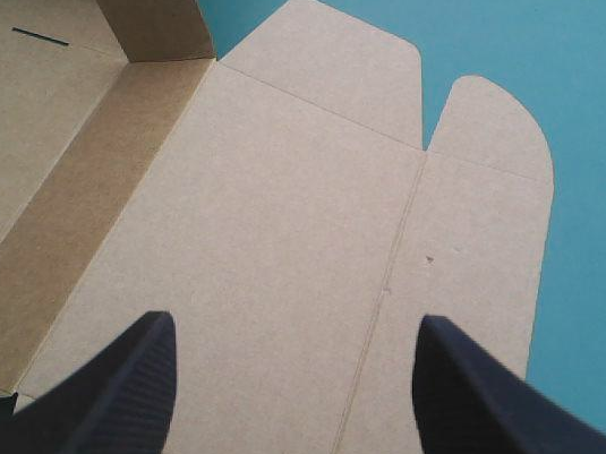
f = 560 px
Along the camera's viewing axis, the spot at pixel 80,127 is 451 mm out.
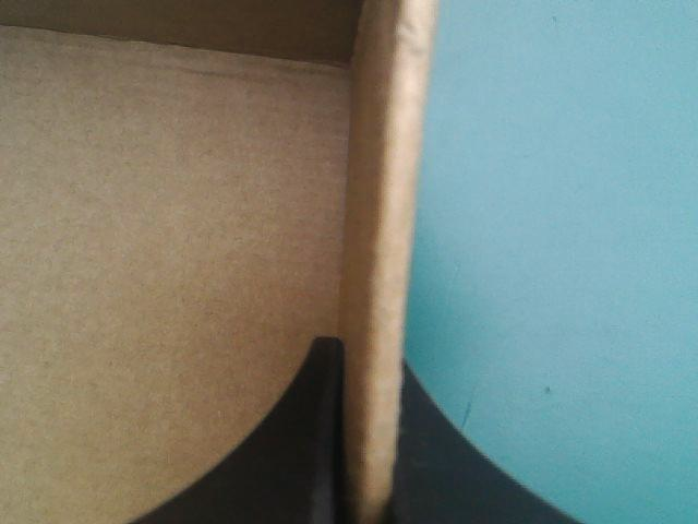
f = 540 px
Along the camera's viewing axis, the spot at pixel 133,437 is 150 mm out.
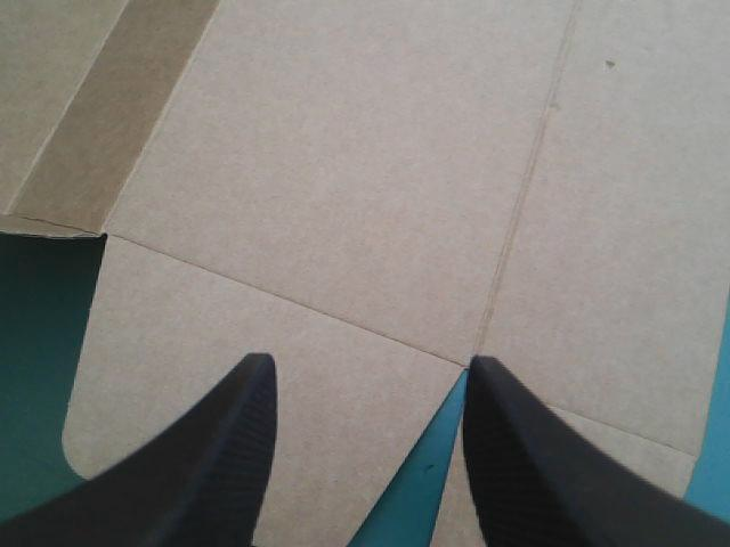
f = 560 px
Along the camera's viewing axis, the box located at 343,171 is 298 mm out.
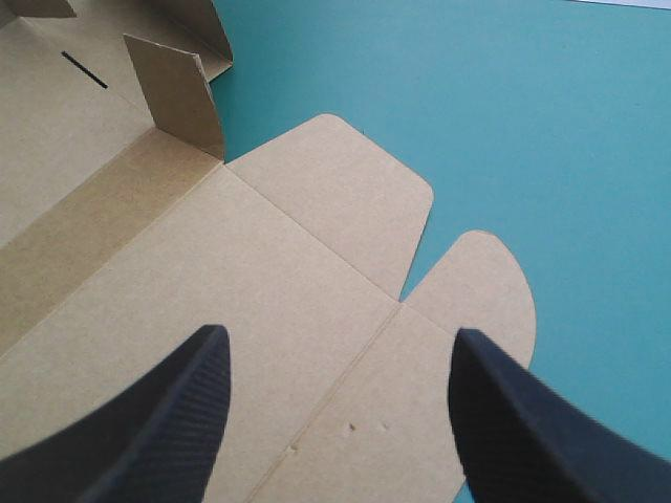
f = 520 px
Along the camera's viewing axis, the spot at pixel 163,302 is 375 mm out.
